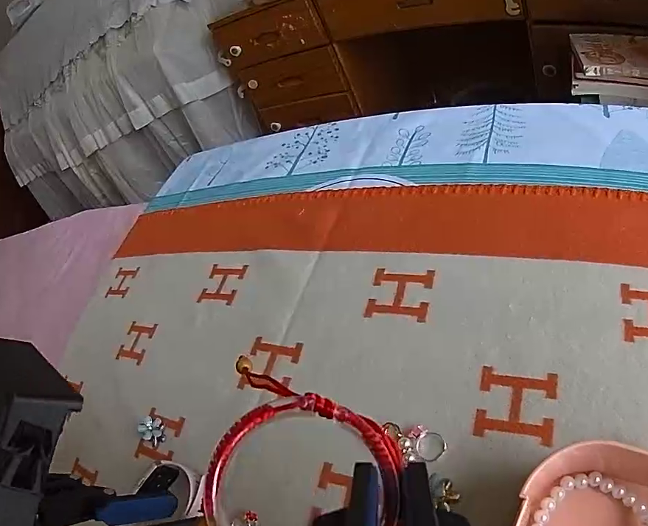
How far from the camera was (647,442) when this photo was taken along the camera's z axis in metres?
0.178

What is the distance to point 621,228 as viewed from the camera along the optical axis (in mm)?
272

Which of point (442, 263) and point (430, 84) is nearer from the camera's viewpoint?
point (442, 263)

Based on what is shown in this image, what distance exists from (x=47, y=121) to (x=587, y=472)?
212.5 cm

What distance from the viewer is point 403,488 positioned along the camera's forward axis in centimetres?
10.3

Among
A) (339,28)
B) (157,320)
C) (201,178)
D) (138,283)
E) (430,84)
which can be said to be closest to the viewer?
(157,320)

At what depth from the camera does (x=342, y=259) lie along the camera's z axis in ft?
1.184

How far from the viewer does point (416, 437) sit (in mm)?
236

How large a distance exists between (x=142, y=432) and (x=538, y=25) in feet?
3.435

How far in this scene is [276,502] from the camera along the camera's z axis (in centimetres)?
24.6

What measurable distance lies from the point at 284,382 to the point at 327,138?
1.017 feet

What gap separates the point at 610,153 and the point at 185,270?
16.39 inches

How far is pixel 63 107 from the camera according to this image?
5.063ft

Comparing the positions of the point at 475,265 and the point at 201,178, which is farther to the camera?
the point at 201,178

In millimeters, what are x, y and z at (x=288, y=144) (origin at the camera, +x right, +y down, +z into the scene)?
(-46, -147, 543)

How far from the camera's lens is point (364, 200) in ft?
1.309

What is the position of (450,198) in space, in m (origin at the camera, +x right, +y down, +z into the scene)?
(0.101, -0.055, 0.358)

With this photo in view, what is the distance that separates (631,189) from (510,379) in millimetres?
195

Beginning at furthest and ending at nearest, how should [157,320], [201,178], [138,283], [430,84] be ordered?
[430,84], [201,178], [138,283], [157,320]

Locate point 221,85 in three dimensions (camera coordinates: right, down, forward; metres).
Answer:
(-0.341, -0.587, 1.367)

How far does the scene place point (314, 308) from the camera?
0.338m

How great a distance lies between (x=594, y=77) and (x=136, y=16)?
4.220 feet

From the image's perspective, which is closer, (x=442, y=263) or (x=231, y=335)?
(x=442, y=263)
